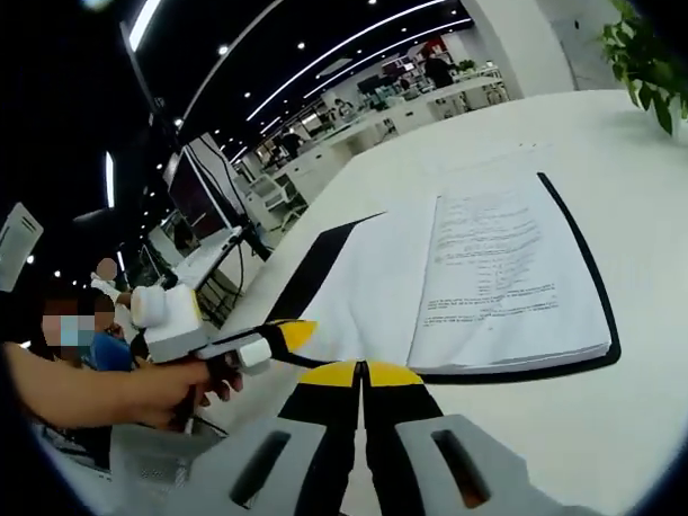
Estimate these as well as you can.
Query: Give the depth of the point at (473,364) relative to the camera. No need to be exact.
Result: 153 mm
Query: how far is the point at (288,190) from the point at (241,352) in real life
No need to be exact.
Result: 3238 mm
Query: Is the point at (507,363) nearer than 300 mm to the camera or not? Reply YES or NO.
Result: YES
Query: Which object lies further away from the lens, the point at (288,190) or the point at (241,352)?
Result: the point at (288,190)
